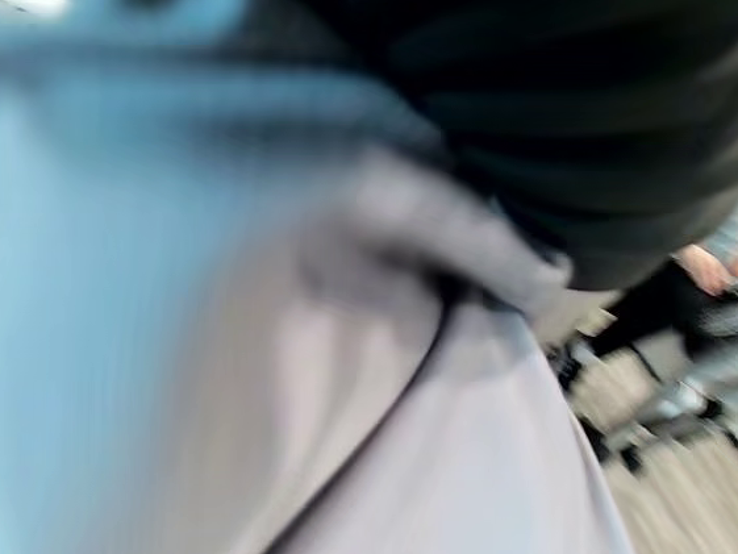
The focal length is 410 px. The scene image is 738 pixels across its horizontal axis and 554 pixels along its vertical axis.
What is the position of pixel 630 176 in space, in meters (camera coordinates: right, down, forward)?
(0.039, -0.015, 0.063)

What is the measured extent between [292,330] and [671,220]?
0.230 feet

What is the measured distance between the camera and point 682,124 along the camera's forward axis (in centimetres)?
5.8

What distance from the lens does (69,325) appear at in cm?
4.6

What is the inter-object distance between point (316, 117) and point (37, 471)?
0.052 metres

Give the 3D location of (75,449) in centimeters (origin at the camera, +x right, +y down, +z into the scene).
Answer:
(-3.1, 1.8, 4.2)

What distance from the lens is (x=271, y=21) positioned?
54mm

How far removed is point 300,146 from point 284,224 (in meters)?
0.011

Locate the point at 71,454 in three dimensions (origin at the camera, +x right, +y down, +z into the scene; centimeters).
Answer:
(-3.1, 1.9, 4.2)

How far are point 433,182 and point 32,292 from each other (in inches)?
2.08

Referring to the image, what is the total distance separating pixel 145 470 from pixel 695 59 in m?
0.080

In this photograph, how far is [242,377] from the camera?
5.2 cm

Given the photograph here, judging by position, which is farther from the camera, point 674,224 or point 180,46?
point 674,224

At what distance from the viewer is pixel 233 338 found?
2.05 inches

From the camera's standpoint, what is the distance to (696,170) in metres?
0.064

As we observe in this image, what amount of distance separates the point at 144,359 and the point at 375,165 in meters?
0.039

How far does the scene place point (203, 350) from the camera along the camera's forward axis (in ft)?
0.164

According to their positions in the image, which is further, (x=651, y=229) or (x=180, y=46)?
(x=651, y=229)

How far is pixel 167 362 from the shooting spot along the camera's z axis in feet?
0.157

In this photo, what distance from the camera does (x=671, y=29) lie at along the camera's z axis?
0.157 feet

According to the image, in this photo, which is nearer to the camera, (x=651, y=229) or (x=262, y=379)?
(x=262, y=379)
